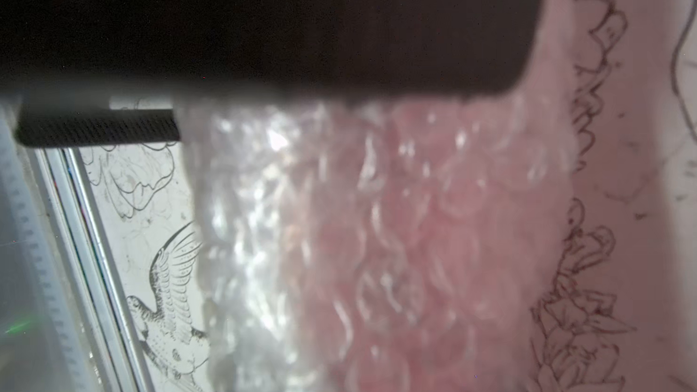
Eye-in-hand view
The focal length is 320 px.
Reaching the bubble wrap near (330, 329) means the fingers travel 0.7 centimeters to the left, 4.2 centimeters up and 2.6 centimeters back.
